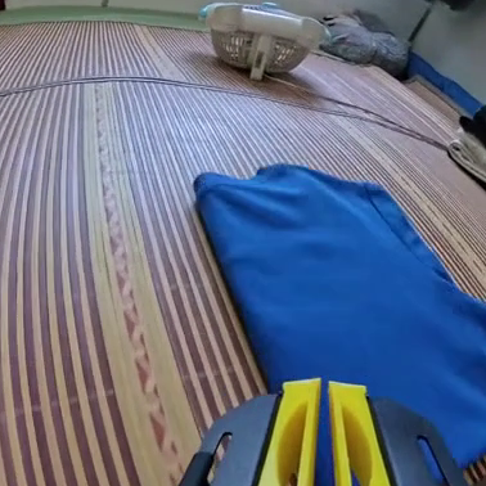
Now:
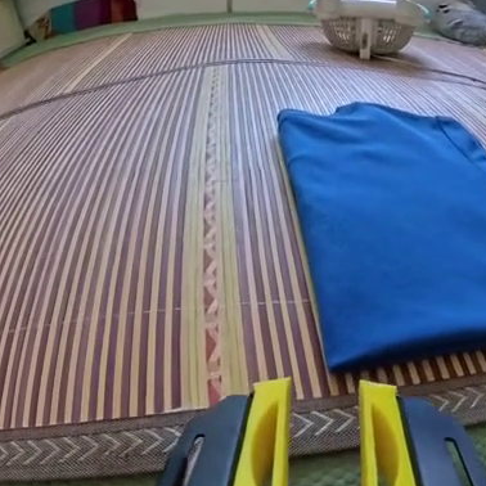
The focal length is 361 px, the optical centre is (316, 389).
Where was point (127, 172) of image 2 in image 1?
[4, 264]
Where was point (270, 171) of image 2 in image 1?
[196, 265]
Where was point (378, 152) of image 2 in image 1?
[319, 239]
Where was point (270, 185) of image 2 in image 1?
[202, 290]
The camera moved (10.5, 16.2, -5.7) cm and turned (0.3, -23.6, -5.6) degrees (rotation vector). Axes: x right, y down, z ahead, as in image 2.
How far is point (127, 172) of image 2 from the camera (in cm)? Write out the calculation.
Match in image 1: (4, 264)
Lens distortion: too large to triangulate
Estimated depth ≈ 41.7 cm
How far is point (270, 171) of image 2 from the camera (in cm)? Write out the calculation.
Match in image 1: (196, 265)
Lens distortion: too large to triangulate
Estimated depth ≈ 44.5 cm
